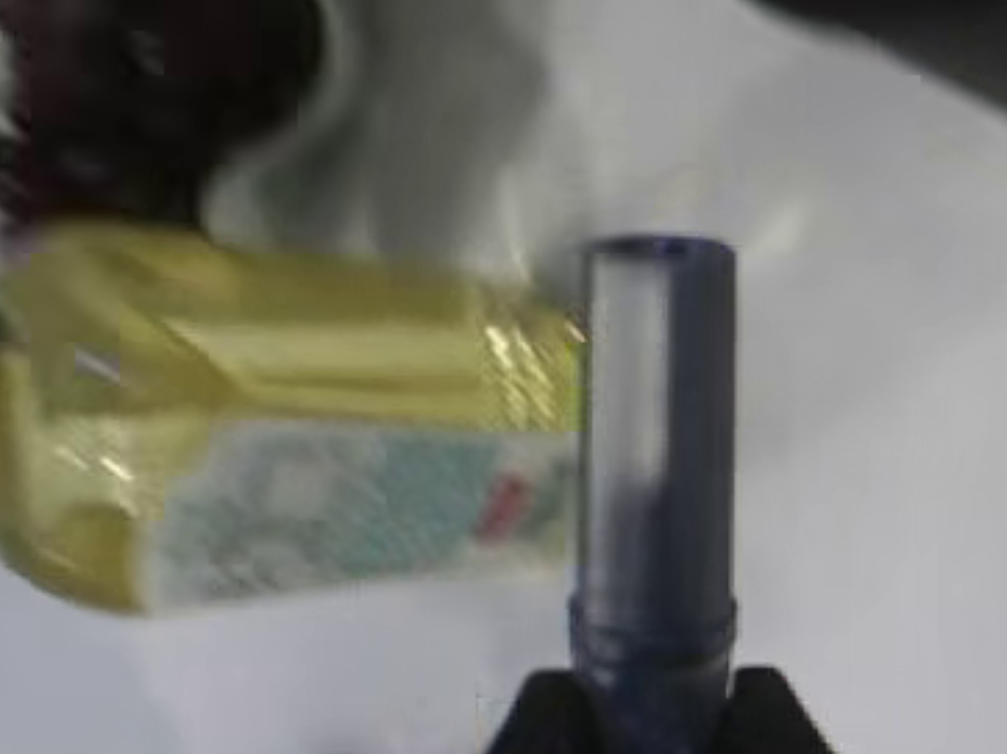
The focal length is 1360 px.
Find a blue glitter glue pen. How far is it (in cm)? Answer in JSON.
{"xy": [655, 460], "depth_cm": 10.1}
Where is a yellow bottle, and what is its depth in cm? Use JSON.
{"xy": [182, 460], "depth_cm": 23.5}
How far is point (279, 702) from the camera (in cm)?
41.7
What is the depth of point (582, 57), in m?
0.339
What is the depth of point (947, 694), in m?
0.289
